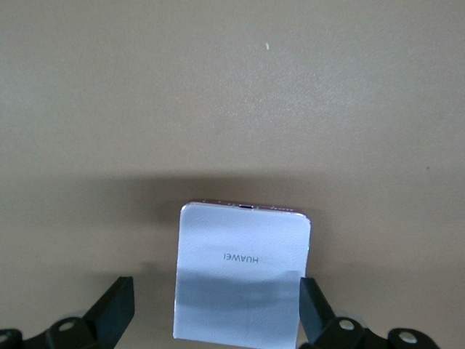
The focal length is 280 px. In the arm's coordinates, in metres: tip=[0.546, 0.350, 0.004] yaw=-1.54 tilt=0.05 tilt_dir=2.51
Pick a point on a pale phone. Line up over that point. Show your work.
Pale phone: at (243, 252)
Spot straight below the gripper: (217, 284)
Gap right in the picture ≈ 0.016 m
Gap up in the picture ≈ 0.021 m
Picture right, in the arm's axes = (cos(yaw), sin(yaw)) = (cos(-1.54), sin(-1.54)) = (0.031, -1.000)
Picture up, in the arm's axes = (-sin(yaw), cos(yaw)) = (1.000, 0.031)
Move = gap right × picture right + gap up × picture up = 0.016 × (0.031, -1.000) + 0.021 × (1.000, 0.031) = (0.021, -0.015) m
Goal = tip + move = (0.546, 0.350) + (0.021, -0.015) = (0.567, 0.335) m
Length of the move = √(0.021² + (-0.015)²) = 0.026 m
Lined up before the move (within 0.02 m)? 0.026 ≥ 0.02, so no
